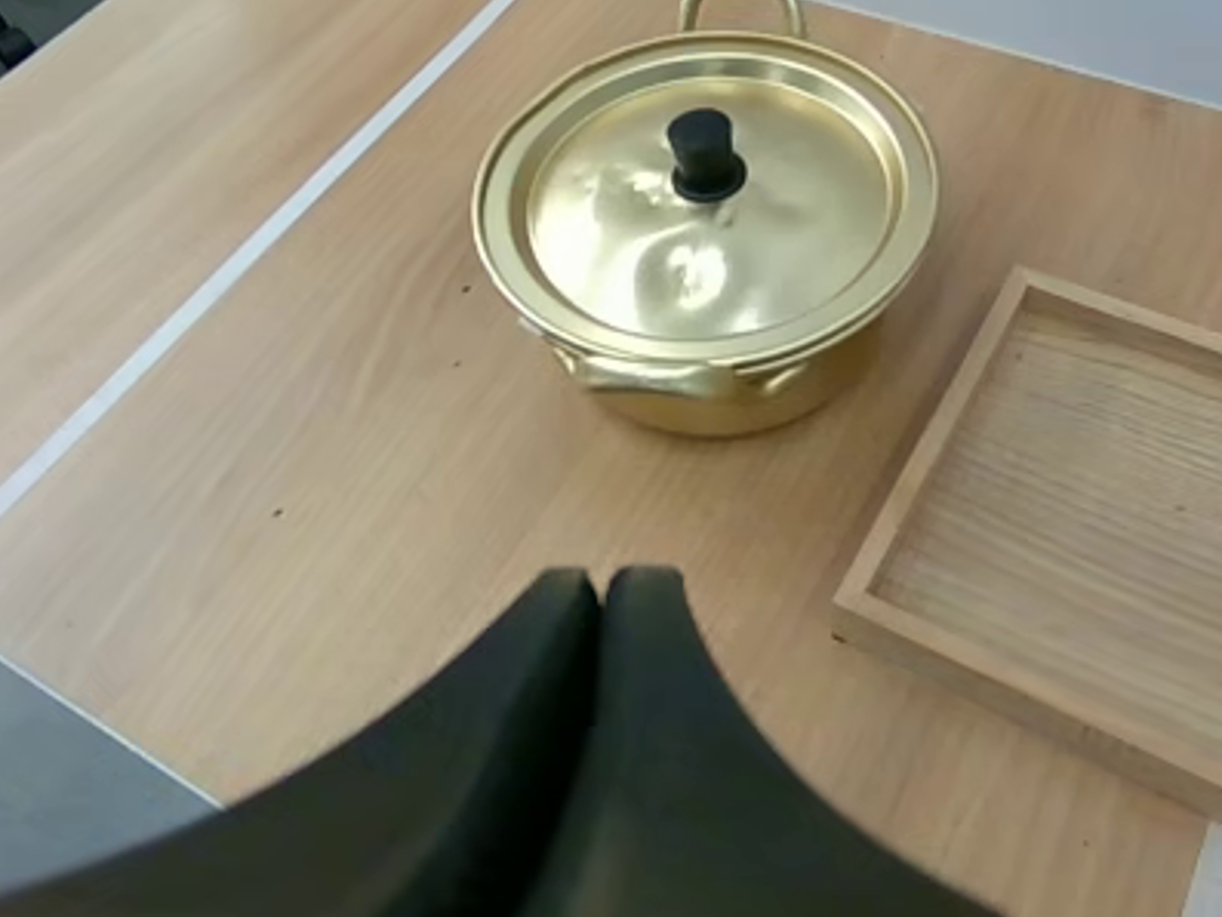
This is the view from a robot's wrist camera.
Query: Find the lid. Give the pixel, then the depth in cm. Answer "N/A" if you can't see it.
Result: (709, 198), 43 centimetres
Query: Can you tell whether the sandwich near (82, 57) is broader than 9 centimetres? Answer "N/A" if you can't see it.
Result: N/A
